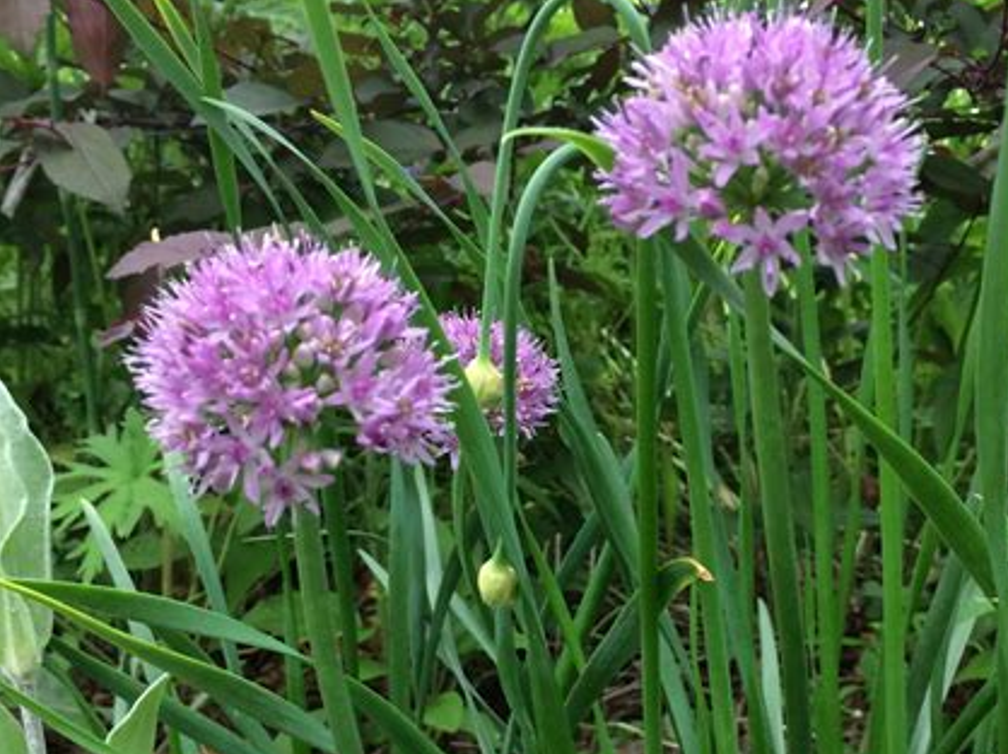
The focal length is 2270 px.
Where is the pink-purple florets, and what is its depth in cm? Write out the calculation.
Position in the image: (763, 143)
Edges: (599, 124), (917, 165)
Apparent span = √((917 − 599)² + (165 − 124)²) = 321 px
True span ≈ 6.2 cm
Distance = focal length × true span / apparent span = 2270 × 6.2 / 321 = 43.8 cm
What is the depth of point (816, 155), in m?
0.436
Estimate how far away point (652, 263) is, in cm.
49.2
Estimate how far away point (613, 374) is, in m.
1.085
